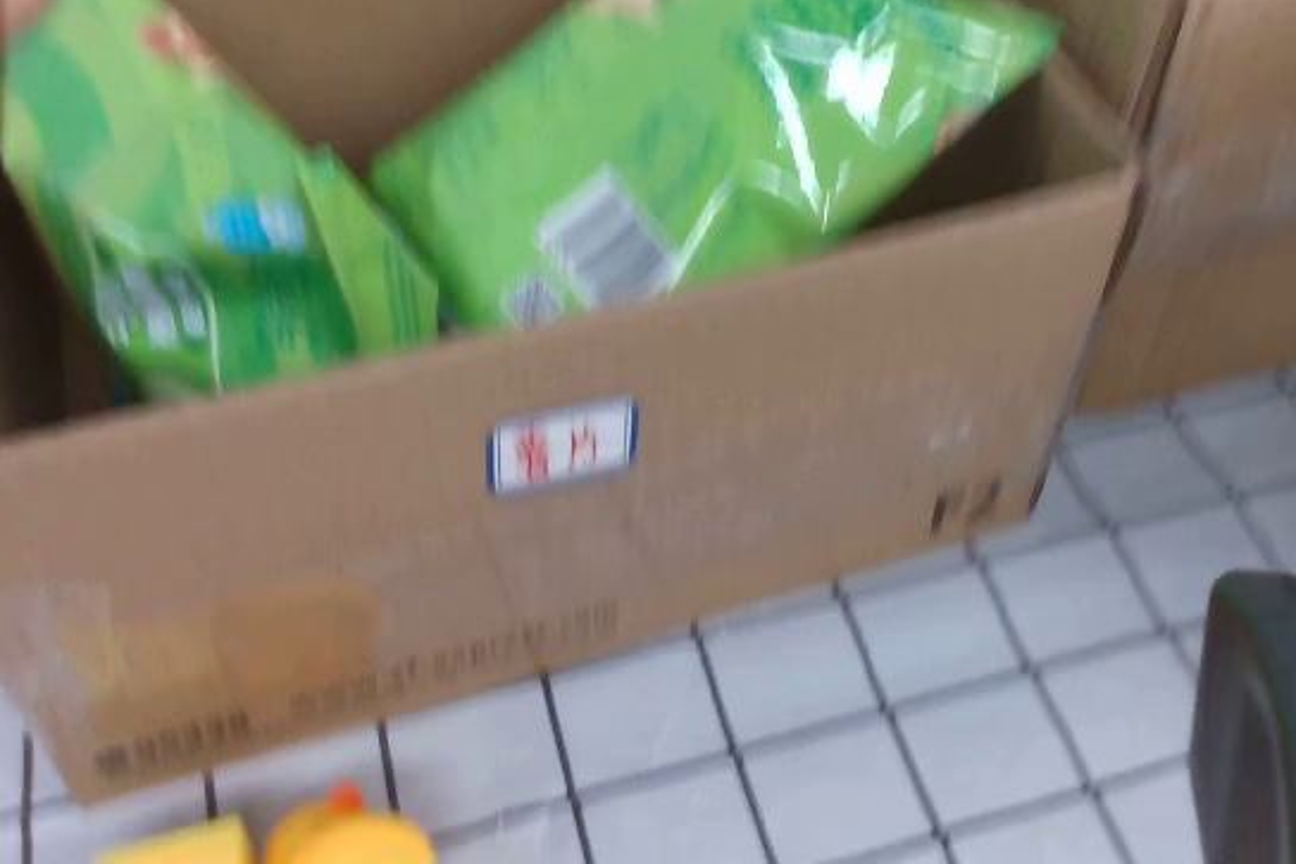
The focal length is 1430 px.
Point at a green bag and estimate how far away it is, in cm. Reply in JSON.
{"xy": [229, 258], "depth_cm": 33.8}
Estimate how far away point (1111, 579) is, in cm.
47.7
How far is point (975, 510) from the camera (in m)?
0.470
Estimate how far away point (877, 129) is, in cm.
41.1
